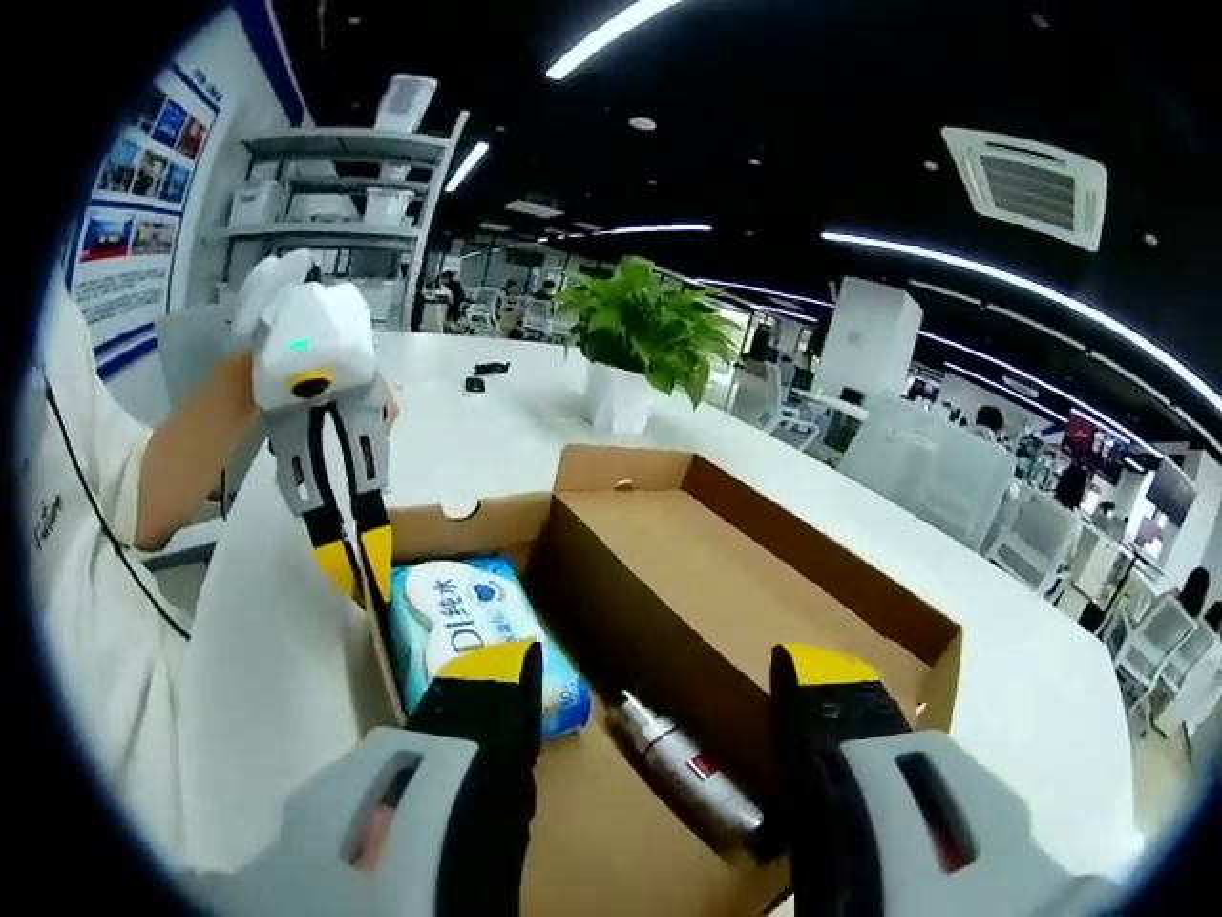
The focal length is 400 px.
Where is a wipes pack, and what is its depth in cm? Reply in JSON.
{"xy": [451, 606], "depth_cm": 20.4}
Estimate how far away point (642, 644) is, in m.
0.229
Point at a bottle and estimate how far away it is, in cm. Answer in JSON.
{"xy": [673, 755], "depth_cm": 18.0}
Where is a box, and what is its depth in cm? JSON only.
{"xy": [669, 574], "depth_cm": 24.7}
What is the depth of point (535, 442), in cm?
64.9
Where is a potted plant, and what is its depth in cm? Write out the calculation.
Location: (642, 333)
Edges: (590, 361), (715, 313)
Apparent size = sqrt((715 - 590)**2 + (361 - 313)**2) = 134 px
True size ~ 25.3 cm
Depth = focal length * true size / apparent size = 400 * 25.3 / 134 = 75.5 cm
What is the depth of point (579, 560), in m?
0.278
